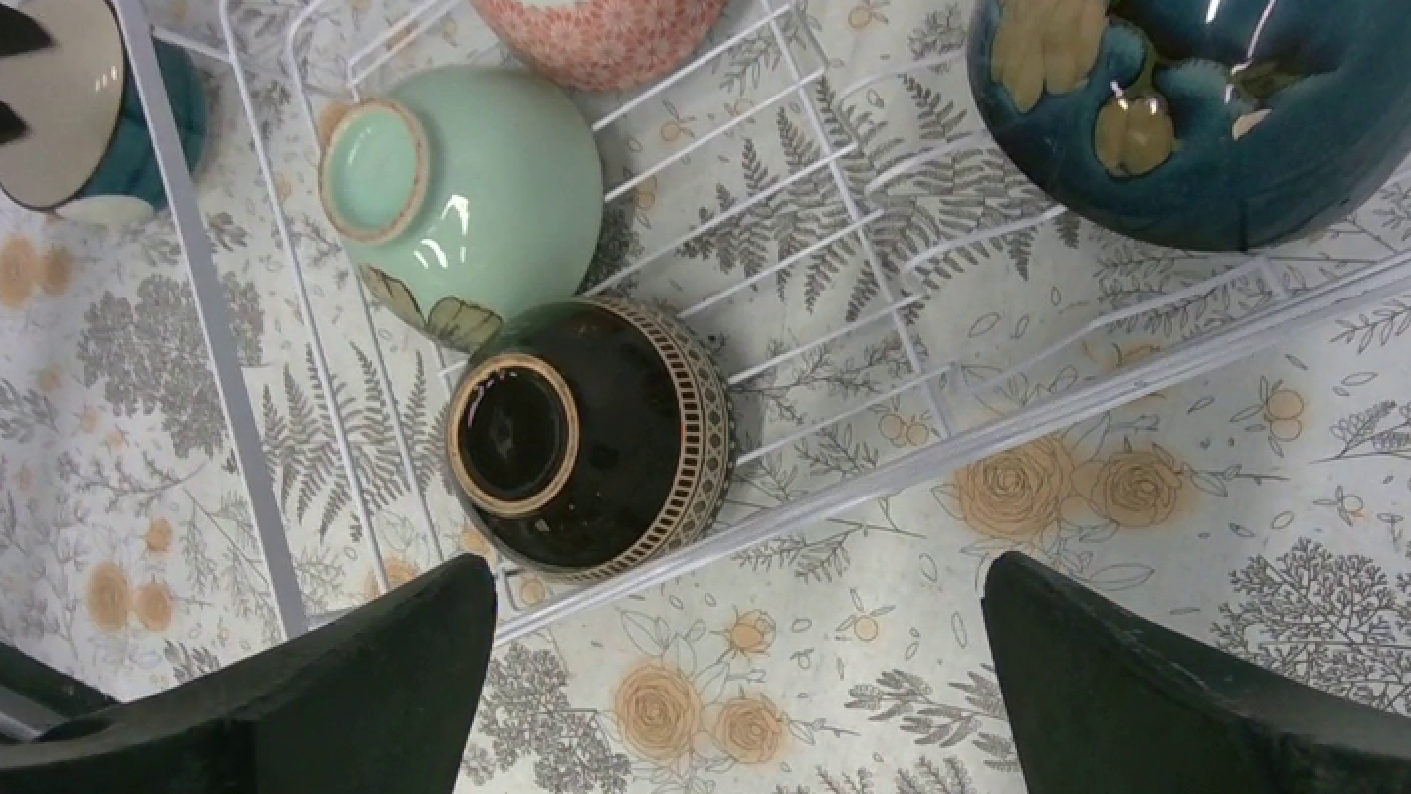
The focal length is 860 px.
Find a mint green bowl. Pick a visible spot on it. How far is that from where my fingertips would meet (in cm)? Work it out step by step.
Where the fingertips would meet: at (737, 571), depth ≈ 14.9 cm
Mint green bowl: at (462, 196), depth ≈ 30.7 cm
Forward = object depth - fingertip depth = 30.7 - 14.9 = 15.8 cm
Right of the fingertips ≈ -9.9 cm
Down from the fingertips ≈ -11.5 cm
Total distance = √(forward² + right² + down²) = √(15.8² + (-9.9)² + (-11.5)²) = 21.9 cm
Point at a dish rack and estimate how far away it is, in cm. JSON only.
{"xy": [984, 387], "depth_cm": 31.2}
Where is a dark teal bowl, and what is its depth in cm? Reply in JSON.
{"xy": [1294, 72], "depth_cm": 18.4}
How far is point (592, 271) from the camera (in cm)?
37.6
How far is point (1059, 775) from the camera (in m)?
0.115
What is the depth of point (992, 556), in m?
0.311
